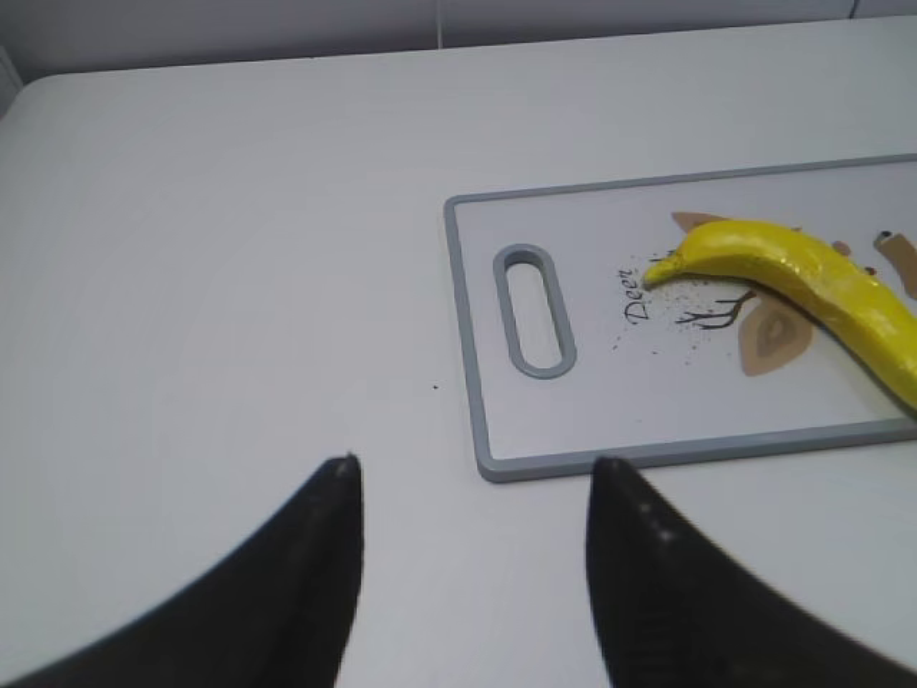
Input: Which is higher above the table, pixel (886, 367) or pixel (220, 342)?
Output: pixel (886, 367)
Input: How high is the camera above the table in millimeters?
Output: 339 mm
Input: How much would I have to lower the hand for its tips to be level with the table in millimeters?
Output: 226 mm
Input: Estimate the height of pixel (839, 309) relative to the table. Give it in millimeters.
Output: 28 mm
